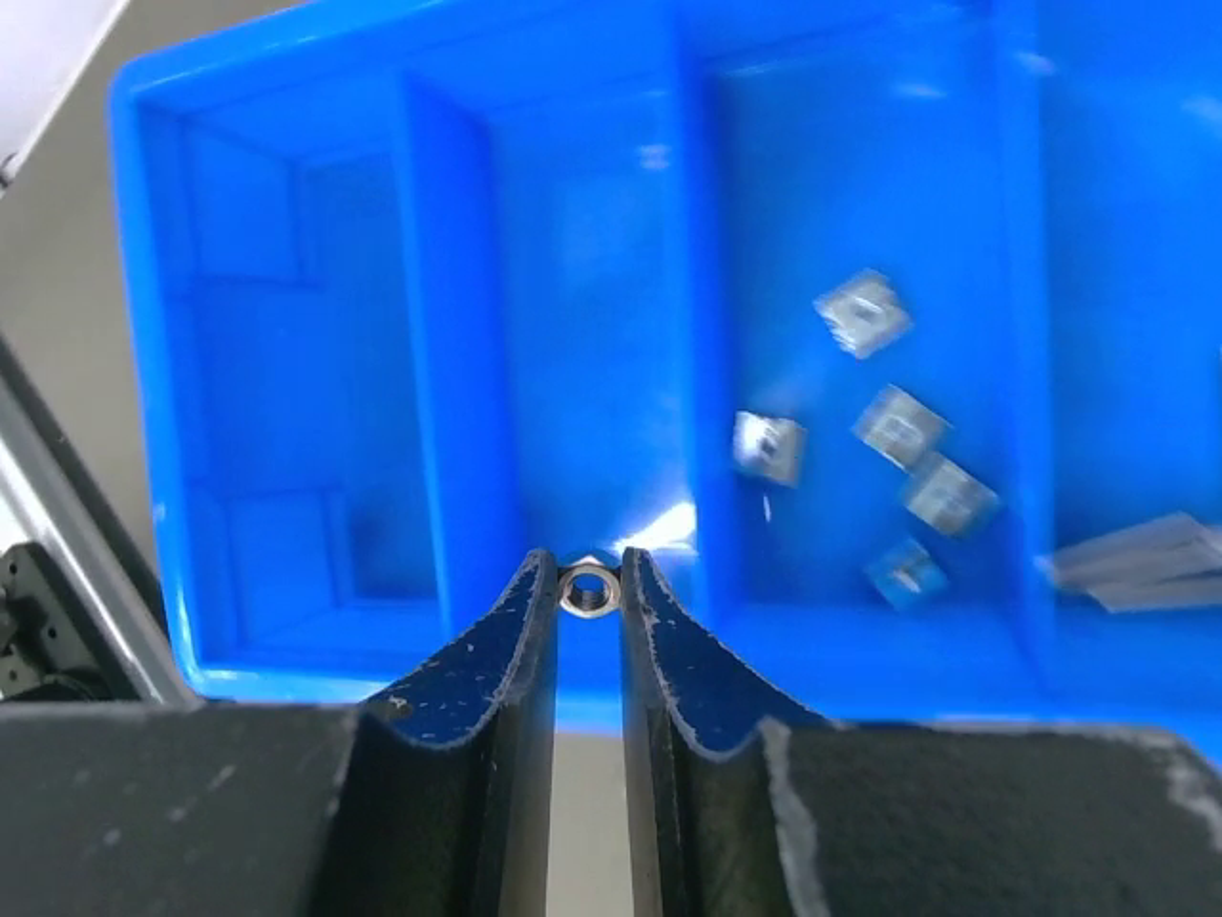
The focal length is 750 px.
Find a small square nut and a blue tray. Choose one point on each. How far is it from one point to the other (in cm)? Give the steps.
Small square nut: at (898, 425), depth ≈ 23.1 cm
Blue tray: at (472, 258), depth ≈ 25.7 cm
Difference across the image ≈ 14.8 cm
Depth difference = 25.7 - 23.1 = 2.6 cm
Straight-line distance = √(difference across the image² + depth difference²) = √(14.8² + 2.6²) = 15.0 cm
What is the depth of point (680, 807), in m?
0.048
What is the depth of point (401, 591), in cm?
30.4
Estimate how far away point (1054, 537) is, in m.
0.223
